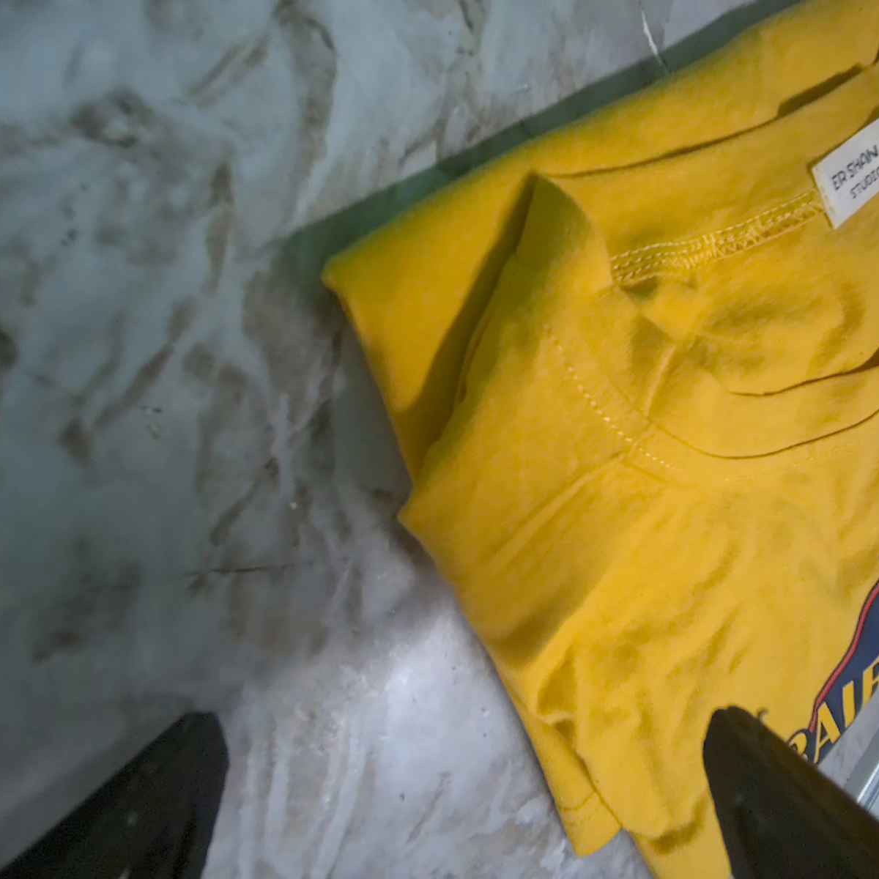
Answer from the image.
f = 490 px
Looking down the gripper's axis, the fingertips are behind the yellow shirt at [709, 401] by 5.1 cm.
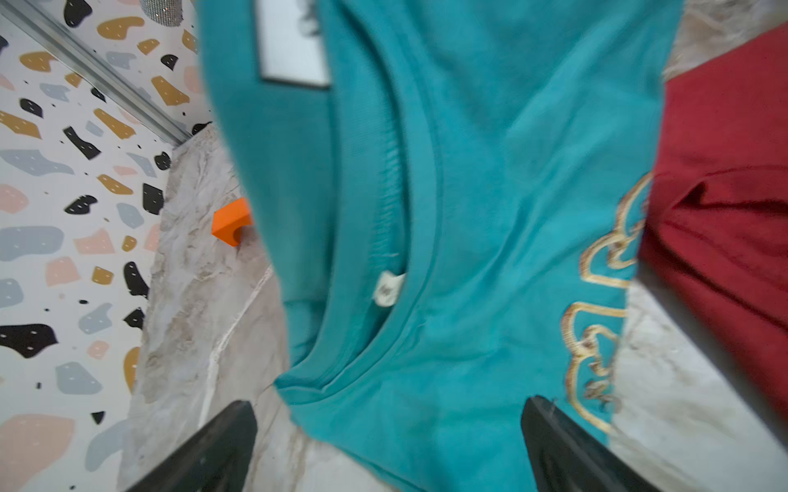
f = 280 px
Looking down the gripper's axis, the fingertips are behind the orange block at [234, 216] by 20.9 cm.
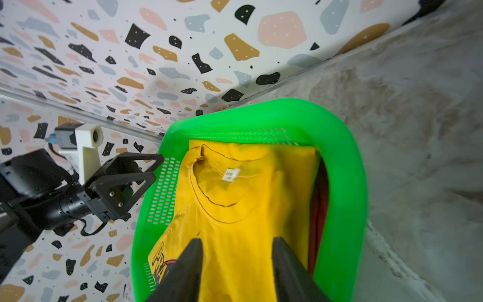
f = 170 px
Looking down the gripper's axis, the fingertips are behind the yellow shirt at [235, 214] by 7.8 cm.
